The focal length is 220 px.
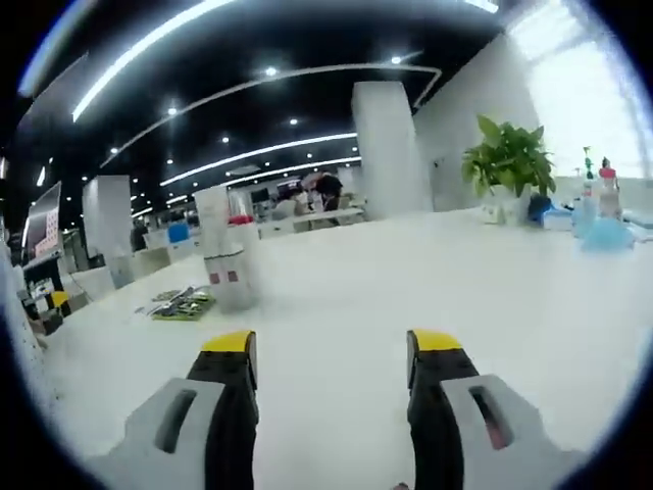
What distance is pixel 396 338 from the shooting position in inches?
7.81

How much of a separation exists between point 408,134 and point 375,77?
3.058ft

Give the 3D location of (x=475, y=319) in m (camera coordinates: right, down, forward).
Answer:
(0.162, 0.087, 0.188)

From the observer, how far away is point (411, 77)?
2152 mm

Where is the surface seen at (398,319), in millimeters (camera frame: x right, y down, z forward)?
(80, 92, 234)

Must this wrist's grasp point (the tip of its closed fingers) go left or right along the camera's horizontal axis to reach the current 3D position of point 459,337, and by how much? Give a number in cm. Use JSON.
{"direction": "right", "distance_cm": 11.7}

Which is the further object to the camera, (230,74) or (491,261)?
(230,74)

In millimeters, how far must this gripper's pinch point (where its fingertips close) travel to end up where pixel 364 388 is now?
64

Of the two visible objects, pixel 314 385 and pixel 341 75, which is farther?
pixel 341 75

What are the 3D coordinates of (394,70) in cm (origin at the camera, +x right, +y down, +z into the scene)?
(83.2, -220.1, 206.6)

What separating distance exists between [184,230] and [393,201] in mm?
2954

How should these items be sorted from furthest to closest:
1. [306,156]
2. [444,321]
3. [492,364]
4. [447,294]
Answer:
[306,156] > [447,294] > [444,321] > [492,364]

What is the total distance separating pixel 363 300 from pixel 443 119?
3.202m

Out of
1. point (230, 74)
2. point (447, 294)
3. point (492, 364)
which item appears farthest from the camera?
point (230, 74)

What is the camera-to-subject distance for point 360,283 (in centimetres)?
37.3

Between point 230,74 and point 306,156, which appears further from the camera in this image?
point 306,156

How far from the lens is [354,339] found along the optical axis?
21.1cm

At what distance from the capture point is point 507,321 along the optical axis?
162 millimetres

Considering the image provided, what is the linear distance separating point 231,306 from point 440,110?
338.7 centimetres

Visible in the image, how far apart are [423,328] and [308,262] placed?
39.9cm

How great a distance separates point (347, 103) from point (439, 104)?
1.450 m

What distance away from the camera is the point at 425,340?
0.090 meters

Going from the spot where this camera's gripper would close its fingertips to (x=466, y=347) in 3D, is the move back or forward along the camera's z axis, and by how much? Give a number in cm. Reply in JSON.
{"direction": "forward", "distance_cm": 2.4}

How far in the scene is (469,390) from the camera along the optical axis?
0.158 feet

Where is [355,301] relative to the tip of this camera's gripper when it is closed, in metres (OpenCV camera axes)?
(0.025, 0.032, 0.174)

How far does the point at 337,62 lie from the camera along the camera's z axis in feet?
6.164

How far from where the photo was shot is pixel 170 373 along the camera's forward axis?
6.04 inches
